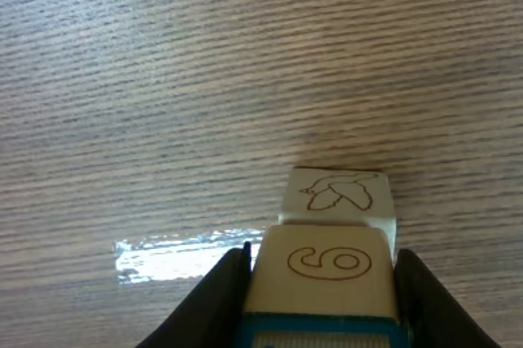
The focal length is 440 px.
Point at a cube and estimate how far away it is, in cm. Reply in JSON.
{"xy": [333, 197], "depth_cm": 12.5}
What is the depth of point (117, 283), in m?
0.16
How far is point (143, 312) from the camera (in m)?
0.16
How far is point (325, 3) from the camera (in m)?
0.12
